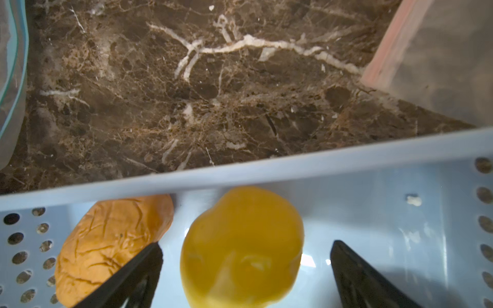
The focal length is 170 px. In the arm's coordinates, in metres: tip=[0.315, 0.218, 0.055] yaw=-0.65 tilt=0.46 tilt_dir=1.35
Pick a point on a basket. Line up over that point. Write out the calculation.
Basket: pixel (401, 198)
Where the gripper would land: (246, 251)
Gap right in the picture ≈ 0.097 m
Gap up in the picture ≈ 0.022 m
Picture right, in the arm's axes = (cos(yaw), sin(yaw)) = (cos(-0.65), sin(-0.65)) = (0.796, -0.605)
Picture up, in the arm's axes = (-sin(yaw), cos(yaw)) = (0.605, 0.796)
Move = gap right × picture right + gap up × picture up = 0.097 × (0.796, -0.605) + 0.022 × (0.605, 0.796) = (0.091, -0.041) m
New position = tip + move = (0.315, 0.218) + (0.091, -0.041) = (0.406, 0.177) m
Distance to move = √(0.091² + (-0.041)²) = 0.100 m
Lined up to begin with (within 0.02 m)? 0.100 ≥ 0.02, so no
